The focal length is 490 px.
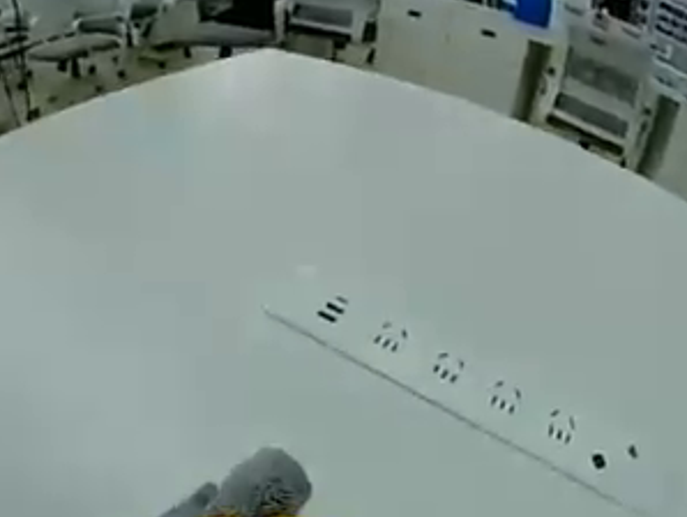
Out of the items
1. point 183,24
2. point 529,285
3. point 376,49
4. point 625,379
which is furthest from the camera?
point 183,24

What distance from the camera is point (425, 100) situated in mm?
755

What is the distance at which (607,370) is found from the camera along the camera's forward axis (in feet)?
1.055

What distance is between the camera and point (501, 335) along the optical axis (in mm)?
332

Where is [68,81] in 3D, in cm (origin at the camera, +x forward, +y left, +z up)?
(277.7, 179.1, 125.4)

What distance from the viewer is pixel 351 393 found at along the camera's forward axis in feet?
0.888

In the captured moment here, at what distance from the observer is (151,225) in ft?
1.220

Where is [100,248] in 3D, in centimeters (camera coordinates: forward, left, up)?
(33.9, 18.3, 1.0)

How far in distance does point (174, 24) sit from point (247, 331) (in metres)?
3.167

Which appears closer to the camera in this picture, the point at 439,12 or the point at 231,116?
the point at 231,116

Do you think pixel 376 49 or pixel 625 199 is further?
pixel 376 49

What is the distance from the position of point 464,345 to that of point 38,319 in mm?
283

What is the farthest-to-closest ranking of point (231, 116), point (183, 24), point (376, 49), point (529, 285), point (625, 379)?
1. point (183, 24)
2. point (376, 49)
3. point (231, 116)
4. point (529, 285)
5. point (625, 379)

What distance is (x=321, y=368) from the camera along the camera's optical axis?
0.282m

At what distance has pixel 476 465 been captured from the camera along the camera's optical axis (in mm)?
244

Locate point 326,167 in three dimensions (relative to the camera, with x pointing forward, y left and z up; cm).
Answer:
(49.8, 1.6, 9.4)

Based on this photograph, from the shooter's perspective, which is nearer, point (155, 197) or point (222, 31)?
point (155, 197)

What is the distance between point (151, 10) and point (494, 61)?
231.2 cm

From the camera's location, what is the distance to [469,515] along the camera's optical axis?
218mm

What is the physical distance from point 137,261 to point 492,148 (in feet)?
1.575

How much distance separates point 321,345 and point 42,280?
0.204 metres

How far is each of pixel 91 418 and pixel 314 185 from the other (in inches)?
11.90

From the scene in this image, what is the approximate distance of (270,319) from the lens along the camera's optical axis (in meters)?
0.308
